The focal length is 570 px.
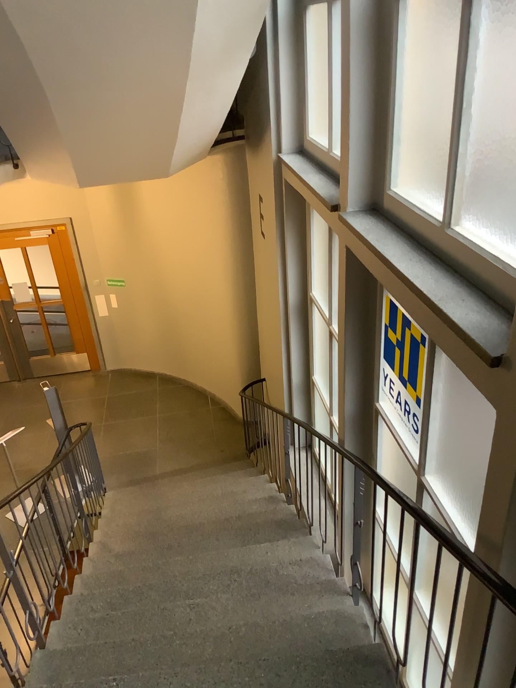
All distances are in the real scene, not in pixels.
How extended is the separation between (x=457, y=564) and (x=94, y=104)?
9.67ft

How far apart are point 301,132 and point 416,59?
189 cm

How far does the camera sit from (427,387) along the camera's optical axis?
2.58 m

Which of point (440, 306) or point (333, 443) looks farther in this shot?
point (333, 443)

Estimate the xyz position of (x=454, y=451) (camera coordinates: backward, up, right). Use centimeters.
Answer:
(-225, -45, 78)

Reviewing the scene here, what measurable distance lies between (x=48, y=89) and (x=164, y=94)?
618 mm

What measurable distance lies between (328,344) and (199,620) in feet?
5.44

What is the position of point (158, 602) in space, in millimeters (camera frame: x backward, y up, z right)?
(-3205, -1493, -553)

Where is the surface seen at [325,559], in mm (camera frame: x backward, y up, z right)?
(-3455, -1349, 414)

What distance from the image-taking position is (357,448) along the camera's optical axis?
3582 mm

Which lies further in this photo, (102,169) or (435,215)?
(102,169)

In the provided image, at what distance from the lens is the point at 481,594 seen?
1471 mm

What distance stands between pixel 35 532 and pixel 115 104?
2450mm

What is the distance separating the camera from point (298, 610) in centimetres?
288

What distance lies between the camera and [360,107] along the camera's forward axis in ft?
8.75

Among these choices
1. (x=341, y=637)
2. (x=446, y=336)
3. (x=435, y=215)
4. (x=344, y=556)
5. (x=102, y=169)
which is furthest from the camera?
(x=102, y=169)

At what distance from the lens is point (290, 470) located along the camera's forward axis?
14.7 ft

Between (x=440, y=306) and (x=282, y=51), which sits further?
(x=282, y=51)

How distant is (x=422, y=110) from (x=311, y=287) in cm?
199

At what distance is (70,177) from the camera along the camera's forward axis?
4.48 metres

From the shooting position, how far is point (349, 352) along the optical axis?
10.8 feet

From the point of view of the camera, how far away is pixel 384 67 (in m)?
2.56

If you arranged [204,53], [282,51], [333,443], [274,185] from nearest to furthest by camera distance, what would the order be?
[204,53] < [333,443] < [282,51] < [274,185]
